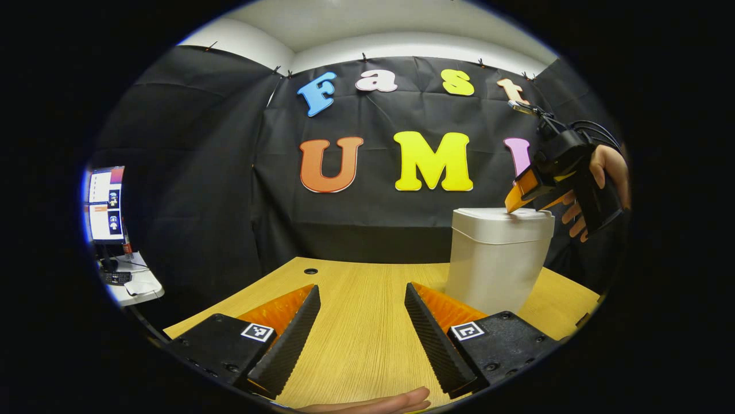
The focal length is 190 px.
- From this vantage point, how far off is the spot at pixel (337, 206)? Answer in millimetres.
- 765 millimetres
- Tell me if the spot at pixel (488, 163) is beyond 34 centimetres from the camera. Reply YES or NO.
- YES
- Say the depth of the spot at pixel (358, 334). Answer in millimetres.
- 300 millimetres
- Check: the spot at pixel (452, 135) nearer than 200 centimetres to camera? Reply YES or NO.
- YES
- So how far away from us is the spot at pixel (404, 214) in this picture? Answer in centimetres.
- 74.3 centimetres
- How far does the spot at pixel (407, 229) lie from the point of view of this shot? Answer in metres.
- 0.741 metres
